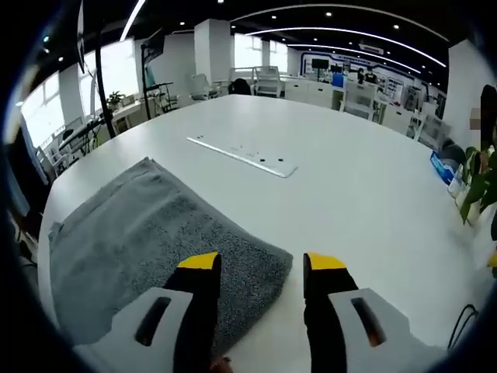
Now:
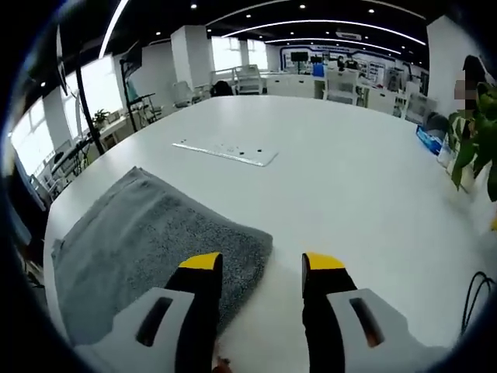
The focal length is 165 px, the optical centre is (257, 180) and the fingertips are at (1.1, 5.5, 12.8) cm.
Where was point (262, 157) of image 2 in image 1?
[282, 167]
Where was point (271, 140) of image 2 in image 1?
[289, 148]
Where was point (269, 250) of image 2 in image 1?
[288, 269]
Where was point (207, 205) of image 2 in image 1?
[226, 214]
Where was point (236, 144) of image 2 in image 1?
[256, 149]
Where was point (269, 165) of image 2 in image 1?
[290, 177]
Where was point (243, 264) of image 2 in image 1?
[261, 281]
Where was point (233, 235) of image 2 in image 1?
[252, 251]
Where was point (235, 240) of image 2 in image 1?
[255, 256]
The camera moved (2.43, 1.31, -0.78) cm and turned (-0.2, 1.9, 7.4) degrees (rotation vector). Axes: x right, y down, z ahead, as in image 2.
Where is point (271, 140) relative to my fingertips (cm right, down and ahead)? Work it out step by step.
In image 1: (289, 148)
Lens distortion: small
Corrected for the turn = (289, 148) rotated by (0.2, -1.9, -7.4) degrees = (279, 144)
Disparity in x = 279 - 271 = 8 px, too small to triangulate
Depth: about 34.3 cm
Right of the camera: about 2.9 cm
Down from the camera: about -8.6 cm
Offset = (right, down, depth) - fingertips = (2.9, -8.6, 34.3) - (1.1, 5.5, 12.8) = (1.8, -14.1, 21.5) cm
Between the fingers? no
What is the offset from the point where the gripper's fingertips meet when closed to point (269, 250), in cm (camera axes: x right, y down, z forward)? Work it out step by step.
In image 1: (288, 269)
Lens distortion: too large to triangulate
Depth: about 14.4 cm
Right of the camera: about 1.1 cm
Down from the camera: about 6.6 cm
Offset = (right, down, depth) - fingertips = (1.1, 6.6, 14.4) - (1.1, 5.5, 12.8) = (0.0, 1.1, 1.6) cm
Between the fingers? no
